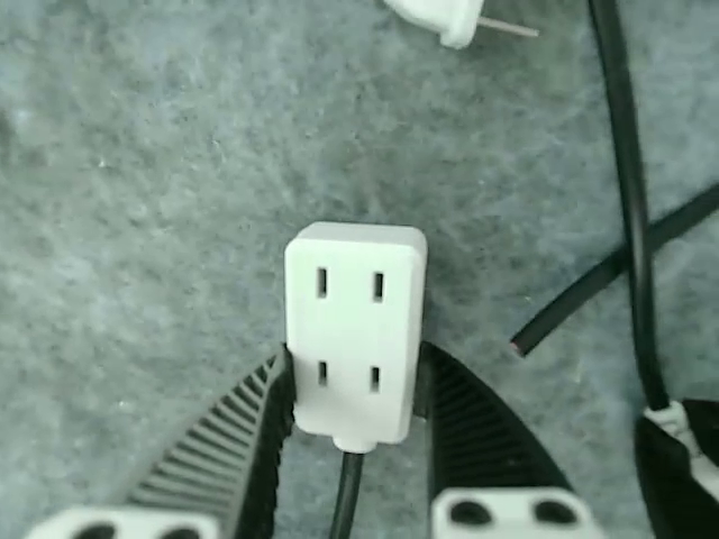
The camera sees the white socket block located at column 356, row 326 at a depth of 10.9 centimetres.
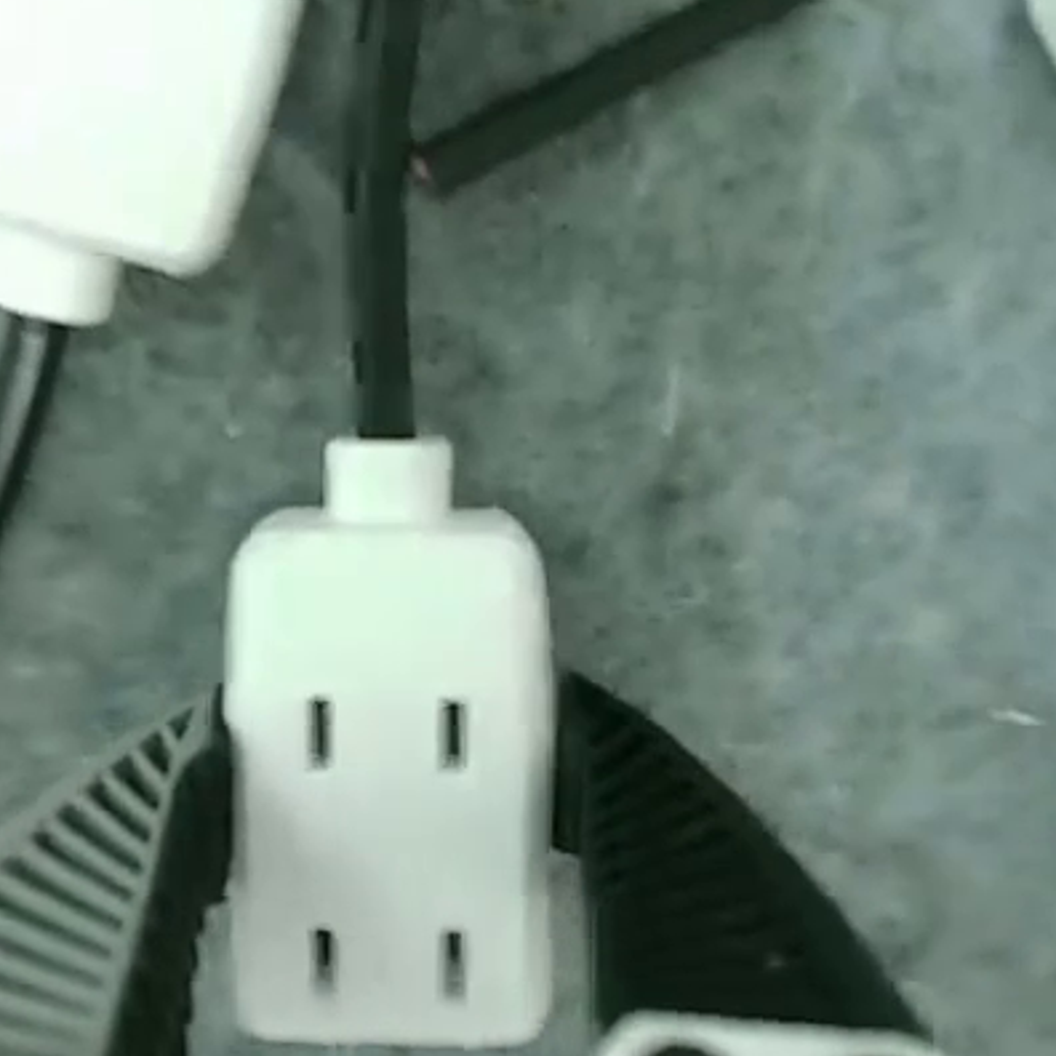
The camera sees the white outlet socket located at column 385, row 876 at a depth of 10.9 centimetres.
